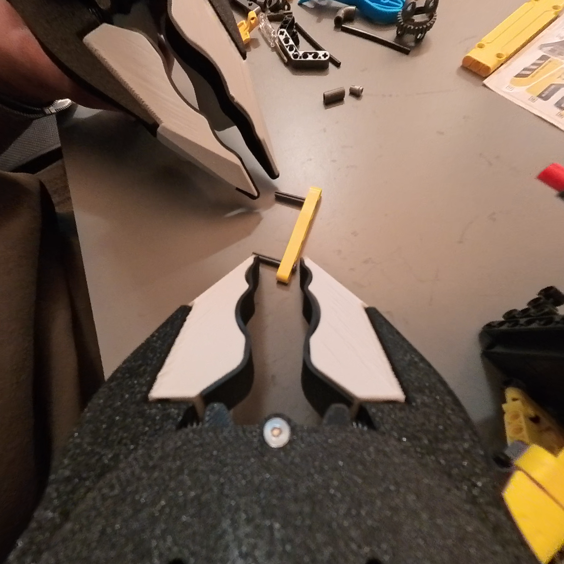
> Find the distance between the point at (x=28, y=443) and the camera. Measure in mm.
117mm
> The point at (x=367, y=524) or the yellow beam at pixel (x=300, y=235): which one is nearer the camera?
The point at (x=367, y=524)
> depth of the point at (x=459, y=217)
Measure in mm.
155mm
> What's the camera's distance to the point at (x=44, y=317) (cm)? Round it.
15cm
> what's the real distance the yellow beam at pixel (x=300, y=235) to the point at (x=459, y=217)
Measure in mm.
105mm
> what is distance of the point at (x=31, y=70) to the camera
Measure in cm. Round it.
13cm
